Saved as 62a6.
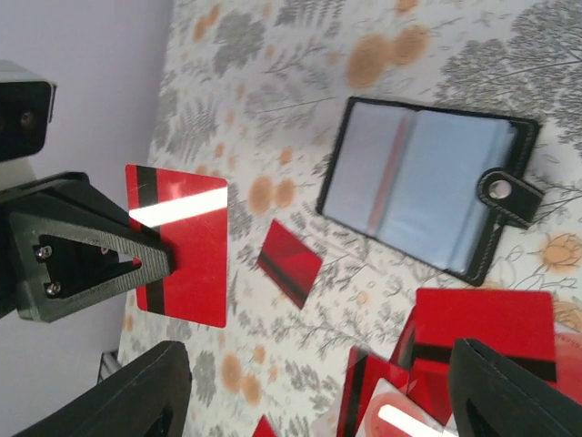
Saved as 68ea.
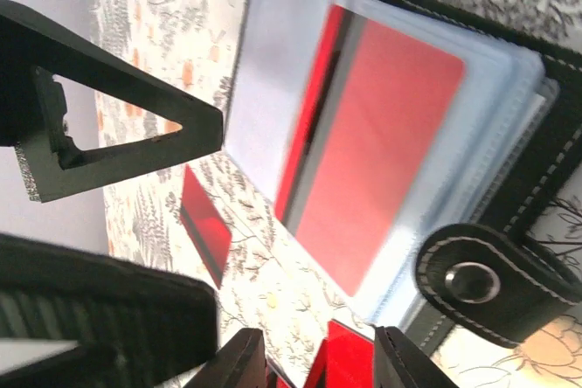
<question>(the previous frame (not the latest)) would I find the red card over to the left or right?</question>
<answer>left</answer>
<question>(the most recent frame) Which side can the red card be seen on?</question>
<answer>right</answer>
